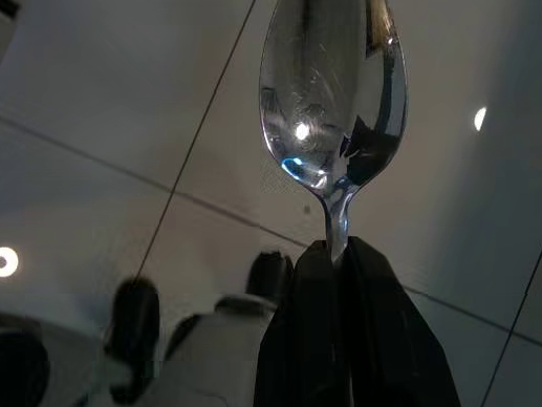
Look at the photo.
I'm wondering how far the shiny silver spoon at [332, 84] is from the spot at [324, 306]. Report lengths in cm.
6.3
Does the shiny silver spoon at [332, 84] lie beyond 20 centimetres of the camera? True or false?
False.
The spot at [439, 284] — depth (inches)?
24.9
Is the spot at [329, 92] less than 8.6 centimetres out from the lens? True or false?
False.
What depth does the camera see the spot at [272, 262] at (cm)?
65.0
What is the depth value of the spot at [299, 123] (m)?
0.115
